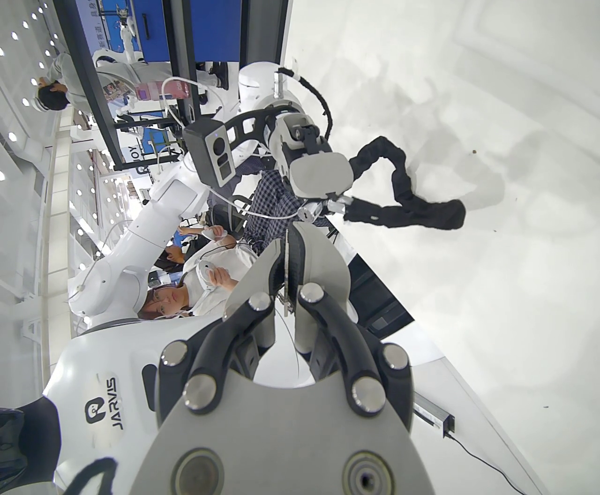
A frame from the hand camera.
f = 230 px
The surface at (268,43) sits 84.9 centimetres from the camera.
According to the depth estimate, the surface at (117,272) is 46.2 centimetres from the camera.
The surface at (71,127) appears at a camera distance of 465.1 centimetres.
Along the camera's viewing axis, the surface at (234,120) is 25.3 centimetres out.
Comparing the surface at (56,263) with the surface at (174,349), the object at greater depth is the surface at (56,263).
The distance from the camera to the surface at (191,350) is 7.2 centimetres.
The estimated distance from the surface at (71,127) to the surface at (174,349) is 717.4 centimetres.
